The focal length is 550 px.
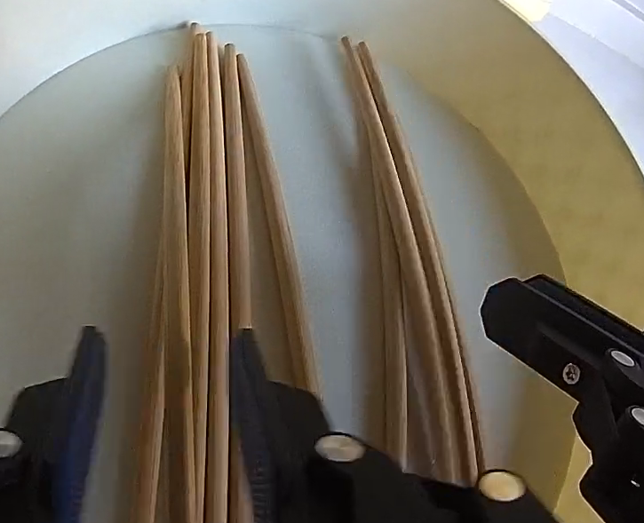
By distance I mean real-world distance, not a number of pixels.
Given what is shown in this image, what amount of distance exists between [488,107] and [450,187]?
0.045m

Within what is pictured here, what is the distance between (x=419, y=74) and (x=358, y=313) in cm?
11.6

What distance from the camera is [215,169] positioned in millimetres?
179

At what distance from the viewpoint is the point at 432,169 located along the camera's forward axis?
8.84 inches

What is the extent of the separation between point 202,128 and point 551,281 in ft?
0.418

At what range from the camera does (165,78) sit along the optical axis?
7.42 inches

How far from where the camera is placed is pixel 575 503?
0.190 metres

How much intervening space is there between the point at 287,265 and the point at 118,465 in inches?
3.27

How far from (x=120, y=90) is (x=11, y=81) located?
4.0 cm

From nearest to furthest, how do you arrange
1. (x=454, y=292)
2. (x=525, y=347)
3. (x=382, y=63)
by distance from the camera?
(x=525, y=347) < (x=454, y=292) < (x=382, y=63)

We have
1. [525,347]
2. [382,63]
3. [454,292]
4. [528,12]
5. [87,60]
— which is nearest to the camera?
[525,347]

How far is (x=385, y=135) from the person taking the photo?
218 millimetres

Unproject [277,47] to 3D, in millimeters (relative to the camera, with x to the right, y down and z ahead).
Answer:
(-16, -88, 213)

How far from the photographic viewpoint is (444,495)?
0.083 metres

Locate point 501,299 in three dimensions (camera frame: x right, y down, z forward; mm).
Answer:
(52, 12, 152)

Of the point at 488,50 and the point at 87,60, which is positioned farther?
the point at 488,50

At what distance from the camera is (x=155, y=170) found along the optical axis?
0.575ft

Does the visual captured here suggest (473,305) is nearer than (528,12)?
Yes

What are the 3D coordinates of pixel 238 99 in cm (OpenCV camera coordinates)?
(-3.0, -6.0, 19.4)

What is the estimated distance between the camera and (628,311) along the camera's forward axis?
207mm

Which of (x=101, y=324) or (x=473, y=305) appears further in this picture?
(x=473, y=305)

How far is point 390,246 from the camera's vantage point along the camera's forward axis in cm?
20.0

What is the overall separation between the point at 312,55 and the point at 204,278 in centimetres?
11.1
